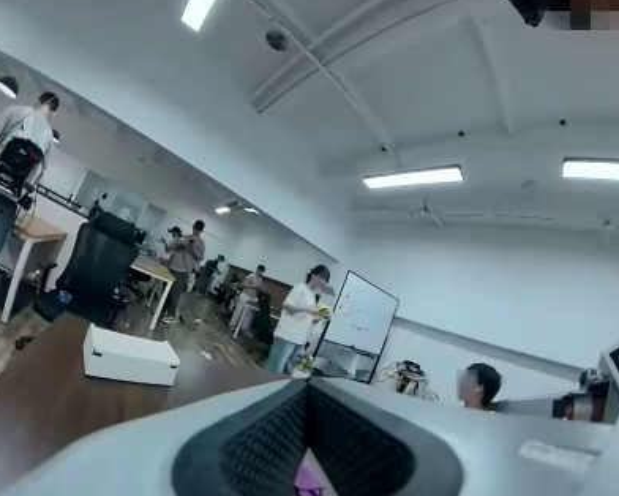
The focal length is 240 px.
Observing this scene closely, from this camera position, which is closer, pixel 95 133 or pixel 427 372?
pixel 427 372

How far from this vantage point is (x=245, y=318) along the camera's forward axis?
15.226ft

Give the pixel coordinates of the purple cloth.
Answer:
[305, 488]

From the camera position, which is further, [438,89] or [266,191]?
[266,191]

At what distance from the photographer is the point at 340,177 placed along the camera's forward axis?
3.767m

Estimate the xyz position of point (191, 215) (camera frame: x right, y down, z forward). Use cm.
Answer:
(-292.1, -83.6, 556.0)

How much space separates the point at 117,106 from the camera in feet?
6.935

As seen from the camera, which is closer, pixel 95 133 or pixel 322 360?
pixel 322 360

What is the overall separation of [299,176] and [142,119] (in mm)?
2350

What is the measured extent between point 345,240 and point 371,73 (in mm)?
2874

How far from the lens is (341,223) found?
4.427 m

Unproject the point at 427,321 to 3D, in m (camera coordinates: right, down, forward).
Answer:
(1.675, 1.026, 3.099)

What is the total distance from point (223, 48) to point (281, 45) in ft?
5.253

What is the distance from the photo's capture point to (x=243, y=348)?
3.737 metres

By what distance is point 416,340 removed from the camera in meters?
3.149

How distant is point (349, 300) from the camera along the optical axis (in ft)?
9.470

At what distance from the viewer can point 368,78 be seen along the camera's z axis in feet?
7.442

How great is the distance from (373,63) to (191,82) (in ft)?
7.372
